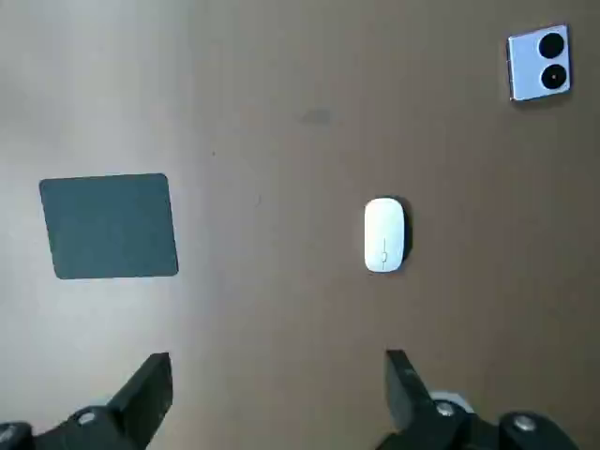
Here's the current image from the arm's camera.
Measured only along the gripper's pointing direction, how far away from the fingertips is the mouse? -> The remaining forward travel before the fingers are even with the mouse is 0.385 meters.
